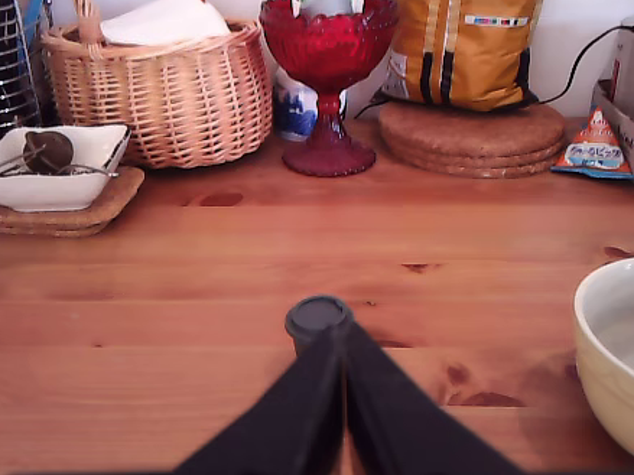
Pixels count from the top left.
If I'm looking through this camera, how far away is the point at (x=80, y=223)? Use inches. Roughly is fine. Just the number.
22

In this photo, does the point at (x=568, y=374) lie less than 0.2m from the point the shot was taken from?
No

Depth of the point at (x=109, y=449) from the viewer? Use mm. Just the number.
360

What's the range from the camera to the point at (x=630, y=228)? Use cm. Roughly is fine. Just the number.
56

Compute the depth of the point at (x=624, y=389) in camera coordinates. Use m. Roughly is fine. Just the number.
0.29

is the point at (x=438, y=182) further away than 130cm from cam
No

